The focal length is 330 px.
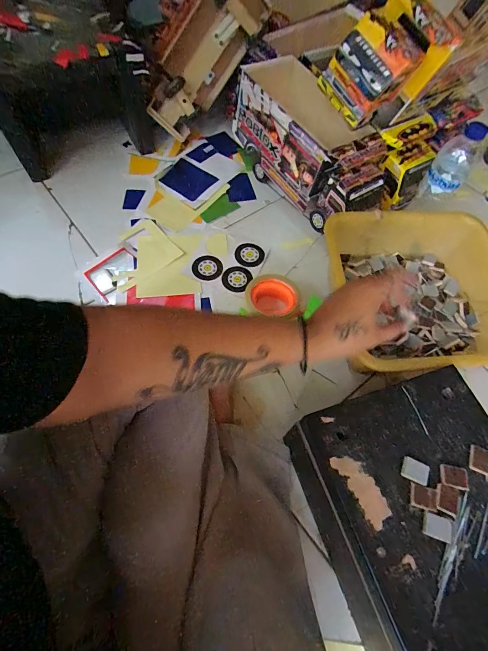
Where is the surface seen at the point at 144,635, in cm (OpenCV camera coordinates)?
(-8.7, 27.1, 28.8)

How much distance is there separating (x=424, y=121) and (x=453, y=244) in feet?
0.786

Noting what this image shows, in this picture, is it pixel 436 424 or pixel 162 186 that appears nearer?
pixel 436 424

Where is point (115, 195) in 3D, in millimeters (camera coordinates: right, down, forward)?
(-271, -273, 691)

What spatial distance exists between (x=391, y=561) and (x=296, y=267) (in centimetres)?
47.4

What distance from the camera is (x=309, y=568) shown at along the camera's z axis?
0.407 meters

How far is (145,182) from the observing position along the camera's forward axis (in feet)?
2.336

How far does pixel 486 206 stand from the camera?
768 mm

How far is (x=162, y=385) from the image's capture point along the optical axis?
0.854 ft

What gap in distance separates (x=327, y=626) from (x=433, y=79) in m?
0.778

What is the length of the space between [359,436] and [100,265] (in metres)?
0.528

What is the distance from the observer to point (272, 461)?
42.5 cm

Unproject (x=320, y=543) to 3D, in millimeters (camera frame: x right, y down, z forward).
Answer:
(99, 280, 421)

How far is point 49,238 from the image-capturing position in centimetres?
66.7

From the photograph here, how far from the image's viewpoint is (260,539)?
0.361 m

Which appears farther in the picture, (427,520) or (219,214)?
(219,214)

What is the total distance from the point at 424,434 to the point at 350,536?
134mm

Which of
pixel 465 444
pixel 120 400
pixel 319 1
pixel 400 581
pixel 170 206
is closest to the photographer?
pixel 120 400

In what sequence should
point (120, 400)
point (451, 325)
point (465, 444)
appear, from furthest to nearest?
point (451, 325) > point (465, 444) > point (120, 400)

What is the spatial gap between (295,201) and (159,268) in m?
0.297

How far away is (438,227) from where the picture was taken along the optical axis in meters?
0.558

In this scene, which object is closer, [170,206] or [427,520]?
[427,520]

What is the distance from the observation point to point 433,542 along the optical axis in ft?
1.034
